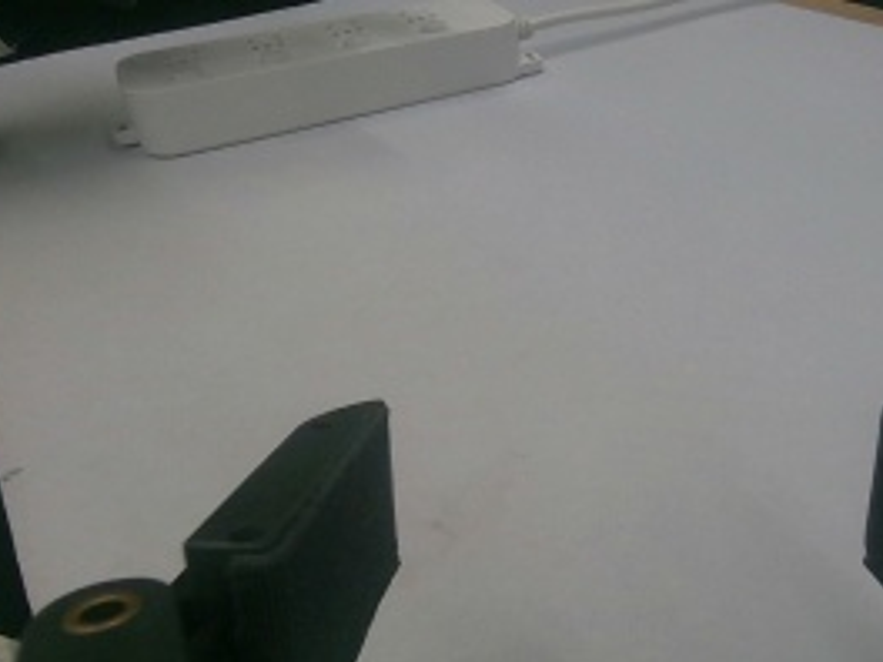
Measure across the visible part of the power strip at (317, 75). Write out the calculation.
True span ≈ 19.9 cm
Opposite edges: (127, 110), (518, 39)
Span in pixels = sqrt((518 - 127)^2 + (110 - 39)^2) = 397 px
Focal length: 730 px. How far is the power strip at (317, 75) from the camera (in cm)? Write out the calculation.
Distance = focal length * true span / span in pixels = 730 * 19.9 / 397 = 36.6 cm
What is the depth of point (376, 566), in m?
0.089
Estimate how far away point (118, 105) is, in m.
0.405
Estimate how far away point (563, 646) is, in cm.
15.6
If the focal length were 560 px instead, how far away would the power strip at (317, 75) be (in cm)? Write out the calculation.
Distance = focal length * true span / span in pixels = 560 * 19.9 / 397 = 28.1 cm
